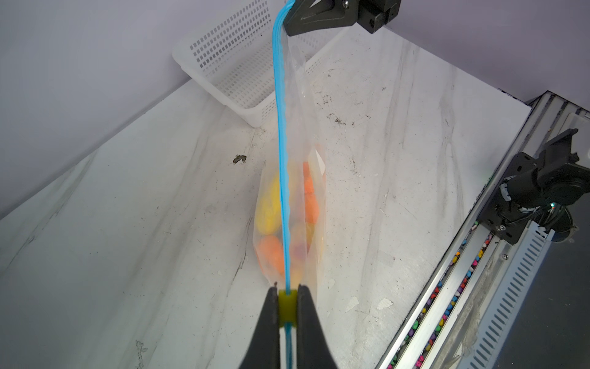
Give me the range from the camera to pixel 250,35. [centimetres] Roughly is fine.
~56 cm
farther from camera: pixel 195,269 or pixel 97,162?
pixel 97,162
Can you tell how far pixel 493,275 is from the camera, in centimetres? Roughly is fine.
~39 cm
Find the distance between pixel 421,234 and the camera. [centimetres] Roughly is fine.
~42 cm
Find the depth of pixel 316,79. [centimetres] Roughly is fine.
~56 cm
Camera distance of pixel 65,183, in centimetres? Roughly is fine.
~45 cm
